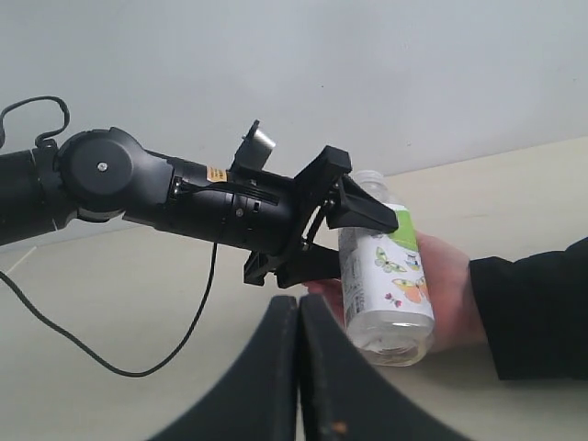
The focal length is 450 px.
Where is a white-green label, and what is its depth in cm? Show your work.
Location: (386, 275)
Opposite edges: (340, 266), (420, 260)
Size in the image = √((420 - 340)² + (266 - 260)²) = 80 px
Actual size ≈ 6.0 cm
Depth = focal length × actual size / size in the image = 450 × 6.0 / 80 = 33.8 cm
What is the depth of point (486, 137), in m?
0.639
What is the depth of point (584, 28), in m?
0.533
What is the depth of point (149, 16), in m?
0.642
